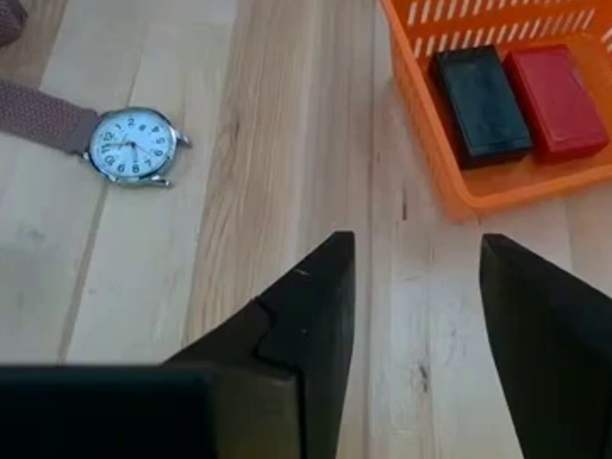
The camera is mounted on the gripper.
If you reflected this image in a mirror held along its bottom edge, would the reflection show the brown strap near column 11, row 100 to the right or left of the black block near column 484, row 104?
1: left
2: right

1

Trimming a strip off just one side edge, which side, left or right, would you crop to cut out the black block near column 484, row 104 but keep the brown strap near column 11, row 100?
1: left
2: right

2

